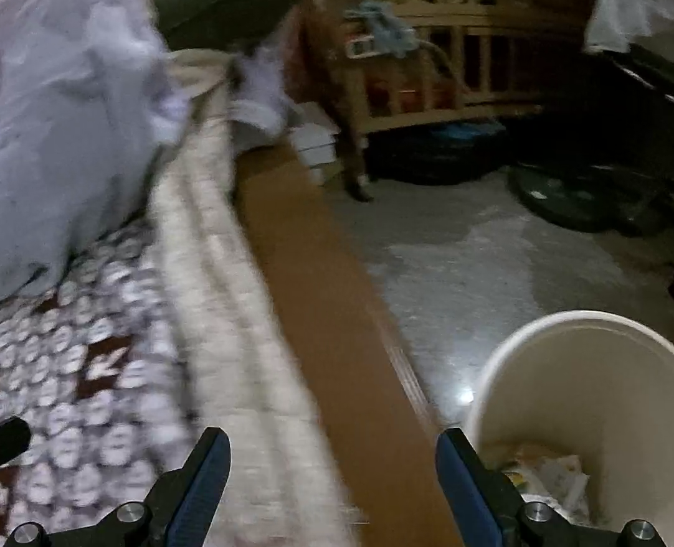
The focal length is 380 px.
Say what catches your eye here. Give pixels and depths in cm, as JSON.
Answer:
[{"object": "floor", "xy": [480, 270], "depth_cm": 84.6}, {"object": "white trash bucket", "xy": [630, 382], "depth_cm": 29.3}, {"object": "wooden crib", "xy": [449, 40], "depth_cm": 82.1}]

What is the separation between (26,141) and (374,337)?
346 mm

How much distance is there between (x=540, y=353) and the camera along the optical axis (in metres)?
0.30

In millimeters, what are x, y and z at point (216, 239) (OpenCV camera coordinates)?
(-79, -24, 247)

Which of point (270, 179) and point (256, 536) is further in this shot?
point (270, 179)

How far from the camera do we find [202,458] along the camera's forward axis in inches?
3.53

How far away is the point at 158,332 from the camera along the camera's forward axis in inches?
7.86

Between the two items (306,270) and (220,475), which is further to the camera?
(306,270)

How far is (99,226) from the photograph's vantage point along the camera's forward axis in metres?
0.31

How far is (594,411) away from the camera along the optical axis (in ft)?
1.11

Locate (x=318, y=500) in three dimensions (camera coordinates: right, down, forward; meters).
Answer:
(-0.007, 0.086, 0.129)

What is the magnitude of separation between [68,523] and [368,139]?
1051 millimetres

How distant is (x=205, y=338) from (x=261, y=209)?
0.16 meters

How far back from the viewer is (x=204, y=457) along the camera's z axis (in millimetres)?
91

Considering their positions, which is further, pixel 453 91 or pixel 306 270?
pixel 453 91

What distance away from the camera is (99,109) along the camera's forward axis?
0.26m

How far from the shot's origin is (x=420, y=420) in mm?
173

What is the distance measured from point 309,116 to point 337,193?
266 millimetres
